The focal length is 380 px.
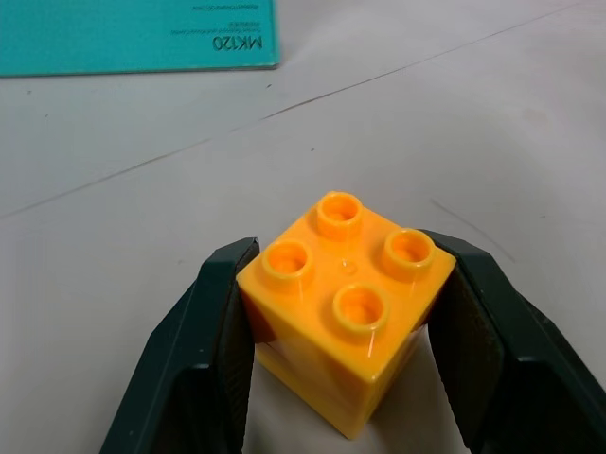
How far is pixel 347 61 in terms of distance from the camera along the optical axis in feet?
0.71

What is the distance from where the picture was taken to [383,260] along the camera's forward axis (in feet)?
0.25

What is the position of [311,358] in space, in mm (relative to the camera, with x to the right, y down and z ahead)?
(2, 25, 72)

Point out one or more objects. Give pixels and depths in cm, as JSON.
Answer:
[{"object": "yellow-orange cube", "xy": [348, 308], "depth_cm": 7.0}]

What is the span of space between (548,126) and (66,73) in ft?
0.78

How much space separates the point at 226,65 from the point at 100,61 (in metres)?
0.06

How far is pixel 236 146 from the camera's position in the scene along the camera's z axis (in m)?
0.16

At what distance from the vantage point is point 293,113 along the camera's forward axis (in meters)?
0.18

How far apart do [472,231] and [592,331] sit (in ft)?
0.14

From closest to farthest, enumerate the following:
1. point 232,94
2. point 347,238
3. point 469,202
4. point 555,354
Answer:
point 555,354, point 347,238, point 469,202, point 232,94

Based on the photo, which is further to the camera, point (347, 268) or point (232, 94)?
point (232, 94)

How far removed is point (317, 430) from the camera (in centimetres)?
8.4

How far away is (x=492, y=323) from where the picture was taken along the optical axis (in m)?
0.06

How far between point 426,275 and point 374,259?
0.01 metres

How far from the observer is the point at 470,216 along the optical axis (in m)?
0.13

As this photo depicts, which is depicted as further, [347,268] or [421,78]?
[421,78]

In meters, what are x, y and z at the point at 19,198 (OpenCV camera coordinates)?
(-0.110, -0.012, 0.143)

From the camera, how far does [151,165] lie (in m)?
0.15
